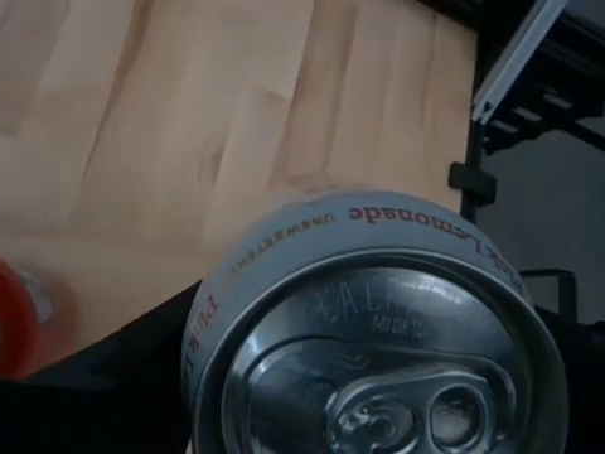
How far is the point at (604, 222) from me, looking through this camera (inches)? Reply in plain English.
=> Its depth is about 69.1 inches.
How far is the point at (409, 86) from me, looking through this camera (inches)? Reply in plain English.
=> Its depth is about 16.2 inches.
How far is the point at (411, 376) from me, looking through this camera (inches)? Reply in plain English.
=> Its depth is about 2.5 inches.
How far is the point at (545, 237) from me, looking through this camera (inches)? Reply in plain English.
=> Its depth is about 63.8 inches.
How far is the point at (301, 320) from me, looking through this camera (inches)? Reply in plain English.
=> Its depth is about 2.4 inches.
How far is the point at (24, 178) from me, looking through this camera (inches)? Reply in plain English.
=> Its depth is about 11.0 inches.
